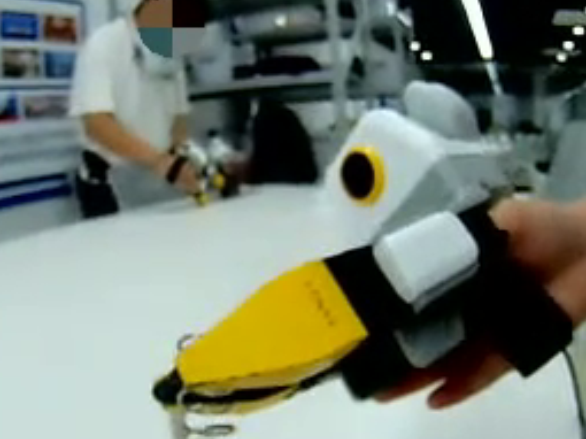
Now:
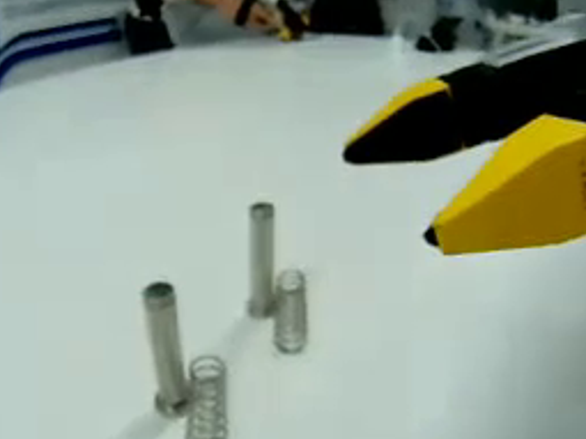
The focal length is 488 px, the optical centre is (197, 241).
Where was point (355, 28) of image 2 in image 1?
[288, 177]
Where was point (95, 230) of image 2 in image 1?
[59, 403]
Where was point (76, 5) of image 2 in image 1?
[29, 160]
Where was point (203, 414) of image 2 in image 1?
out of view
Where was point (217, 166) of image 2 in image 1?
[154, 344]
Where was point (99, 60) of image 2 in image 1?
[54, 222]
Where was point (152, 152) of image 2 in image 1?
[101, 331]
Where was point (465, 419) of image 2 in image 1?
out of view
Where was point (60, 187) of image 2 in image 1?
[28, 362]
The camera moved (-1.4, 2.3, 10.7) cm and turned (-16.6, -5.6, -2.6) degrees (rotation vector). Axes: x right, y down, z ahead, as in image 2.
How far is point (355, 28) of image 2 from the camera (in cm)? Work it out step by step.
Same point in image 1: (288, 177)
Lens distortion: too large to triangulate
Depth by eye ≈ 209.8 cm
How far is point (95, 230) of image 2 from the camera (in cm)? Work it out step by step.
Same point in image 1: (59, 403)
Lens distortion: too large to triangulate
Depth by eye ≈ 34.5 cm
